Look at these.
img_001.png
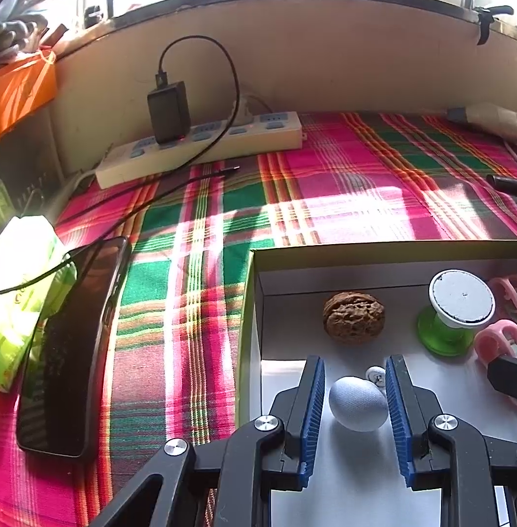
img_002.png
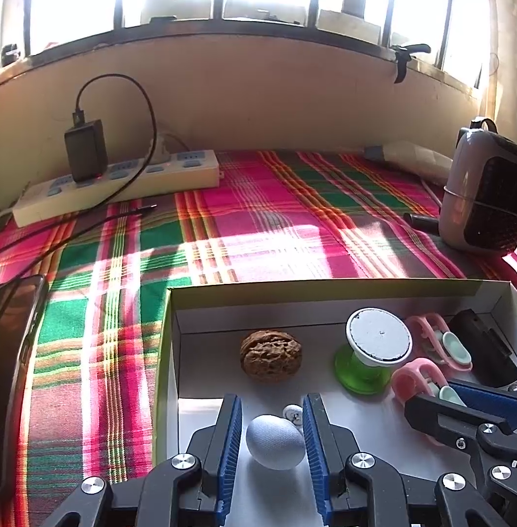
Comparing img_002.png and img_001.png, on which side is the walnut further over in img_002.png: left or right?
left
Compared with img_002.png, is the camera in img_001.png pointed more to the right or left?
left
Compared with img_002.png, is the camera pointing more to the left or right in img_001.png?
left
